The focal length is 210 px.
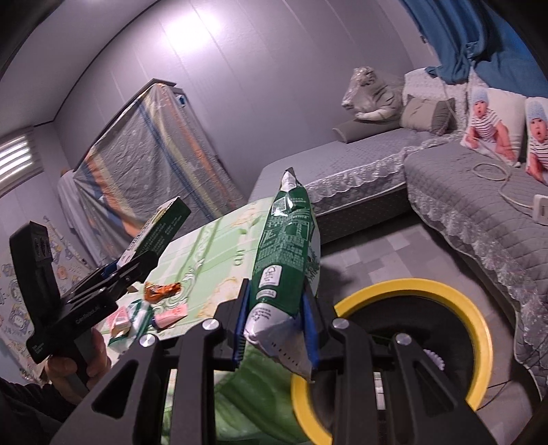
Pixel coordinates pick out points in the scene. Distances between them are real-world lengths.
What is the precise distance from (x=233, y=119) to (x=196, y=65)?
72.7cm

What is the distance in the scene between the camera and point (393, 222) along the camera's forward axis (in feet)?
3.854

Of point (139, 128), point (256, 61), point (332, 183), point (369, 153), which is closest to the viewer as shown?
point (332, 183)

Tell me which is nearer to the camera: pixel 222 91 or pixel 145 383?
pixel 145 383

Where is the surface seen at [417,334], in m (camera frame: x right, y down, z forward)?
(0.251, 0.177, 0.273)

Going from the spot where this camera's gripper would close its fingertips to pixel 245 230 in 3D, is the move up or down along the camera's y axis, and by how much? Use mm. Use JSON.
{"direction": "up", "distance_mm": 45}

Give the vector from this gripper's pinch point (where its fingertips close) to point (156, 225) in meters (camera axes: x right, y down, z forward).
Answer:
(-0.118, -0.044, 0.057)

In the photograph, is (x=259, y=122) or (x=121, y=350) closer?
(x=121, y=350)

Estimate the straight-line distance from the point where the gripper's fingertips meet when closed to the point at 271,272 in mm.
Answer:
28

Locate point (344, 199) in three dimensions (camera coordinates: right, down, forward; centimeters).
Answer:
(36.9, -17.6, 105.5)

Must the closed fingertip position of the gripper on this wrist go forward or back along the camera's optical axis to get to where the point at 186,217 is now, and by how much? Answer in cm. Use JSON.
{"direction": "forward", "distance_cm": 8.2}

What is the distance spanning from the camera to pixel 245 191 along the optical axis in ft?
6.935

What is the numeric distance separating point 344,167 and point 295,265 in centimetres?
111.6

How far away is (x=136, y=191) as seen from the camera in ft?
5.128

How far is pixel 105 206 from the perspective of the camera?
1.631 meters

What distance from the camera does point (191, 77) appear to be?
1514 millimetres

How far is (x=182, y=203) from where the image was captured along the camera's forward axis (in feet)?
0.683

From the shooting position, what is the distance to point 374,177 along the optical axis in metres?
0.978

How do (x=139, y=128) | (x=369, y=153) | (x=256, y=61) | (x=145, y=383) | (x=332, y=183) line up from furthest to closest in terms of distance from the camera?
(x=256, y=61)
(x=139, y=128)
(x=369, y=153)
(x=332, y=183)
(x=145, y=383)

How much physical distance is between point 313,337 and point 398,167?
1.139m

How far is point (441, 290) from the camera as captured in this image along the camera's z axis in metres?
0.224

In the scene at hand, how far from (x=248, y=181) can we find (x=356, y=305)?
1917 mm

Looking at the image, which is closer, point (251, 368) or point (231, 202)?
point (251, 368)

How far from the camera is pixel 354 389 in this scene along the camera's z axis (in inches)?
1.79

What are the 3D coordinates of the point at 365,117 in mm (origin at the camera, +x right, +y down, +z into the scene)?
(764, -966, 1439)

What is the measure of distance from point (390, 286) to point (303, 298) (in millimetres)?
250

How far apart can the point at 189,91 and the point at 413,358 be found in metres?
2.271
